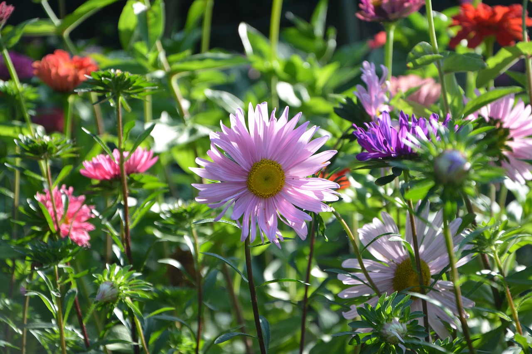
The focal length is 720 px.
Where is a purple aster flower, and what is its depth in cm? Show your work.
Location: (395, 136)
Edge pixels: (360, 145), (449, 120)
Apparent size = sqrt((449 - 360)^2 + (145 - 120)^2) = 92 px
Real size ≈ 5.1 cm
Distance = focal length * real size / apparent size = 720 * 5.1 / 92 = 39.9 cm
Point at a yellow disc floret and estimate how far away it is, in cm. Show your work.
Location: (265, 178)
Edge pixels: (254, 194), (277, 163)
Apparent size = sqrt((277 - 254)^2 + (194 - 163)^2) = 39 px
Real size ≈ 2.2 cm
Distance = focal length * real size / apparent size = 720 * 2.2 / 39 = 40.6 cm
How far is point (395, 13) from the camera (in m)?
0.53
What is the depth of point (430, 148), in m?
0.35
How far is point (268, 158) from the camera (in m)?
0.41
